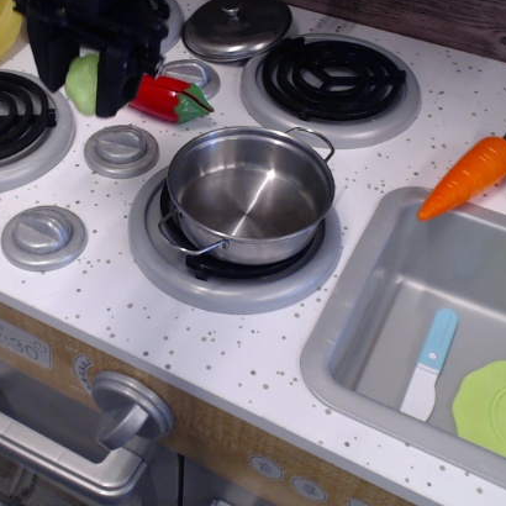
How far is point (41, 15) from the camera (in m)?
0.419
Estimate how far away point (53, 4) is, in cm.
42.4
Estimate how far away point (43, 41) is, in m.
0.426
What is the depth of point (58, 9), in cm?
42.6
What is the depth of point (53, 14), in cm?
42.2
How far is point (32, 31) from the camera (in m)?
0.425
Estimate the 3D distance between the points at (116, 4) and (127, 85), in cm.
5.2
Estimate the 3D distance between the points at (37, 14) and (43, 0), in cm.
0.9
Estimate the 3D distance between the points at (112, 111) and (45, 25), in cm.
6.1
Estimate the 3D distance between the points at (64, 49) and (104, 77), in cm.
4.9
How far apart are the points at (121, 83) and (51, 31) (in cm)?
5.5
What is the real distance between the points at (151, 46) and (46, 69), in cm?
7.8
